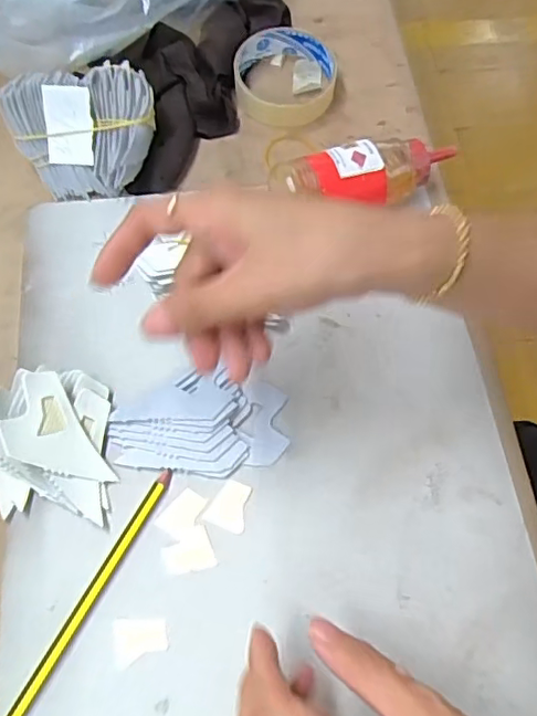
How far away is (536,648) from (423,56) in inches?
62.66

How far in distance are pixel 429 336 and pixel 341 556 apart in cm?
15.4

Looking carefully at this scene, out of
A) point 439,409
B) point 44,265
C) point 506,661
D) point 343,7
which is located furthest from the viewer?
point 343,7

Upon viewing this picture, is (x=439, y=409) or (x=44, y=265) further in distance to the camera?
(x=44, y=265)

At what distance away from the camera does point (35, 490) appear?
1.202 feet

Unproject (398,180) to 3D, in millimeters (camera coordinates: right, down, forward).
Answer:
(93, -126, 436)

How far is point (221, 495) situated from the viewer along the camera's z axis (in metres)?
0.370

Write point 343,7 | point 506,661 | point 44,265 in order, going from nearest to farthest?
point 506,661 < point 44,265 < point 343,7

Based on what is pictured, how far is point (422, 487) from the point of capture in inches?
14.77

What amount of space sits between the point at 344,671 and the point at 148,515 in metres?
0.151

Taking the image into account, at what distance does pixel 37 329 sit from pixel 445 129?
4.400 feet

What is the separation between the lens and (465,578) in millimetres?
356

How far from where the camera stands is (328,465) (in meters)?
0.381

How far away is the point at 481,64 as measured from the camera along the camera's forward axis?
1.611 m

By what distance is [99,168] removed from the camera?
0.453m

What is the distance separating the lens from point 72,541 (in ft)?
1.177

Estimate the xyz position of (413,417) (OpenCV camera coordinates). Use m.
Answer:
(0.093, 0.038, 0.394)

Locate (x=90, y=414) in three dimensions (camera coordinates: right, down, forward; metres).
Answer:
(-0.109, 0.035, 0.378)

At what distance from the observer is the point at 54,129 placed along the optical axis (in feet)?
1.449

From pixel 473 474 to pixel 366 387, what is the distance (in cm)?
8.5

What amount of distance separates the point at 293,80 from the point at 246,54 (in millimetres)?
44

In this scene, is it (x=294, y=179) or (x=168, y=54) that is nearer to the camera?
(x=294, y=179)

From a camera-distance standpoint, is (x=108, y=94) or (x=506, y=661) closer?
(x=506, y=661)
